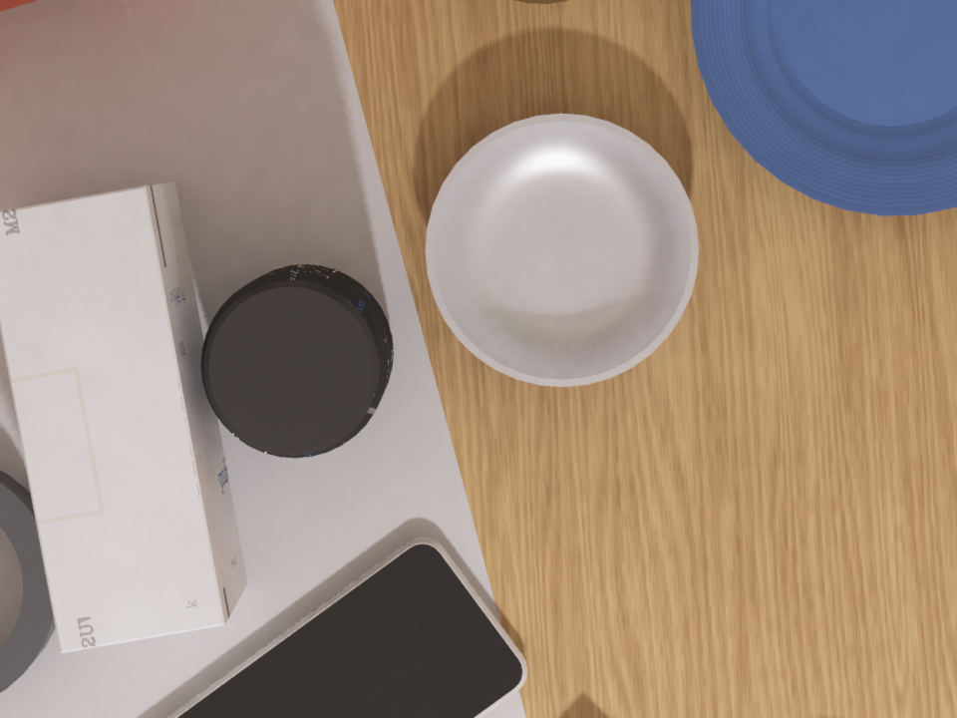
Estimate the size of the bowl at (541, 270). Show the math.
Real span ≈ 10.8 cm
Endpoints: (466, 346), (658, 154)
Apparent span = √((658 − 466)² + (346 − 154)²) = 272 px
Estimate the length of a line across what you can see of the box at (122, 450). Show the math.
Real span ≈ 16.6 cm
Endpoints: (77, 198), (156, 636)
Apparent span = √((156 − 77)² + (636 − 198)²) = 445 px
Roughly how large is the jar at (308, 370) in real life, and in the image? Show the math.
Real span ≈ 7.1 cm
Endpoints: (232, 294), (364, 426)
Apparent span = √((364 − 232)² + (426 − 294)²) = 187 px
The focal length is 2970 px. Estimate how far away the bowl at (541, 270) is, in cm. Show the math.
Distance = focal length × real span / apparent span = 2970 × 10.8 / 272 = 117.9 cm
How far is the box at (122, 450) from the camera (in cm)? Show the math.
Distance = focal length × real span / apparent span = 2970 × 16.6 / 445 = 110.8 cm
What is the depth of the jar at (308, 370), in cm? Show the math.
Distance = focal length × real span / apparent span = 2970 × 7.1 / 187 = 112.8 cm
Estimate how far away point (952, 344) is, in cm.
120.5
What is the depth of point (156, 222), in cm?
111.0
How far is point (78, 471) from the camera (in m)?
1.10
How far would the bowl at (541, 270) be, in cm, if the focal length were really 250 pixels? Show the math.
Distance = focal length × real span / apparent span = 250 × 10.8 / 272 = 9.9 cm
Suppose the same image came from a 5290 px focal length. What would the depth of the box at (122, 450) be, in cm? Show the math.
Distance = focal length × real span / apparent span = 5290 × 16.6 / 445 = 197.3 cm
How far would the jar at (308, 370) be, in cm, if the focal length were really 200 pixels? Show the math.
Distance = focal length × real span / apparent span = 200 × 7.1 / 187 = 7.6 cm
